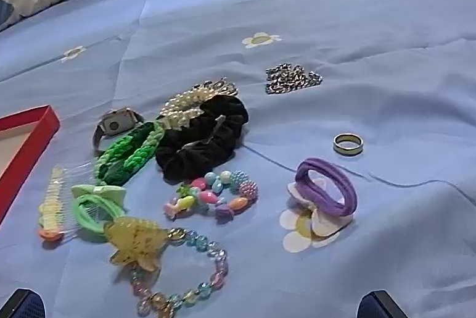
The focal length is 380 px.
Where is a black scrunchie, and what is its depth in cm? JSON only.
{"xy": [193, 150], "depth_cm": 29.2}
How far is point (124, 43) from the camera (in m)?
0.556
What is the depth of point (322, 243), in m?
0.214
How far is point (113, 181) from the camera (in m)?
0.312
